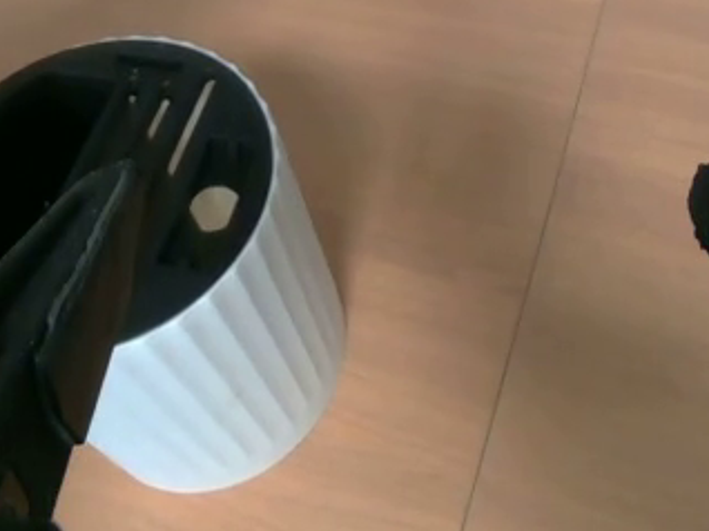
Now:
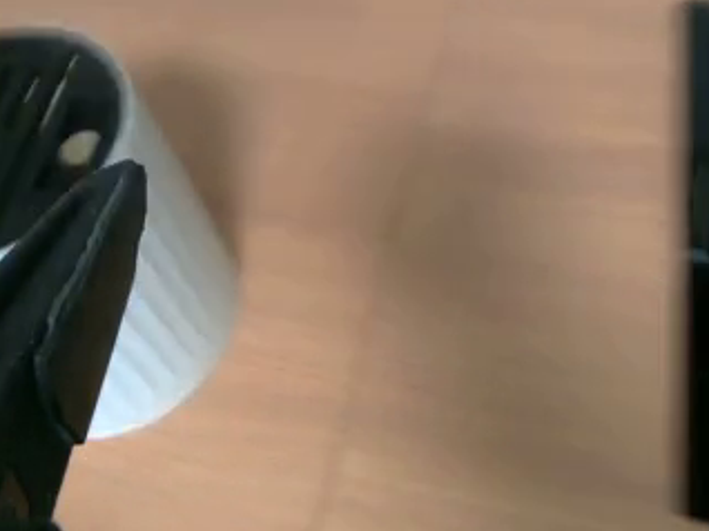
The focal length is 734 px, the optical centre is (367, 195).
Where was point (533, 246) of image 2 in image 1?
[692, 320]
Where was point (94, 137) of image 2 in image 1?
[230, 196]
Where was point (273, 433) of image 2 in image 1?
[384, 516]
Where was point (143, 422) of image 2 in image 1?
[233, 482]
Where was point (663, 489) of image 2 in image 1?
out of view
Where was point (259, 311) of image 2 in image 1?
[371, 364]
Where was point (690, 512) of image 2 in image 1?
out of view
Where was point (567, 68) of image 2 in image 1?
out of view
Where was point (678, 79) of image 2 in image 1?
out of view
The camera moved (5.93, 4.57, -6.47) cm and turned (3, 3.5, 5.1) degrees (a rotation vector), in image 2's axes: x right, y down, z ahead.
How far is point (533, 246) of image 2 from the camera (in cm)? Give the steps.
Match in image 1: (692, 320)
Lens distortion: small
With the camera's turn undone = (692, 320) rotated by (-3, -3.5, -5.1) degrees = (654, 329)
Parallax in x = 654 - 533 = 121 px
Pixels from centre = 654 - 367 = 287 px
Depth = (focal length * move right - pixels from centre * move ahead) / parallax = (734 * 5.93 - 287 * (-6.47)) / 121 = (4352.62 - (-1856.89)) / 121 = 6209.51 / 121 = 51.3 cm
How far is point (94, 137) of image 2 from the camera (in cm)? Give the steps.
Match in image 1: (230, 196)
Lens distortion: small
With the camera's turn undone = (230, 196) rotated by (-3, -3.5, -5.1) degrees = (185, 249)
Parallax in y = 249 - 137 = 112 px
Pixels from centre = 249 - 195 = 54 px
Depth = (focal length * move down - pixels from centre * move ahead) / parallax = (734 * 4.57 - 54 * (-6.47)) / 112 = (3354.38 - (-349.38)) / 112 = 3703.76 / 112 = 33.1 cm
